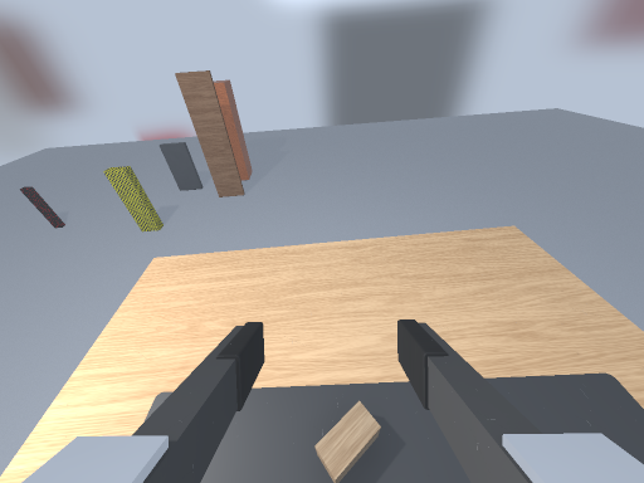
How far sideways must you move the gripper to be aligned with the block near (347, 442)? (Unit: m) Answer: right: 0.019 m
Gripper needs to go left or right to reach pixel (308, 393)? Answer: left
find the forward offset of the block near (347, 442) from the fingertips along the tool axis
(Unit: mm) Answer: 101 mm
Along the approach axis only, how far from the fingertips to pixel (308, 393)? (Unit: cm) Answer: 17.2 cm
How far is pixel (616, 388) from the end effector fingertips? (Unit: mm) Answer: 423 mm
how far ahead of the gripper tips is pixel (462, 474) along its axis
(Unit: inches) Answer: 4.1 in
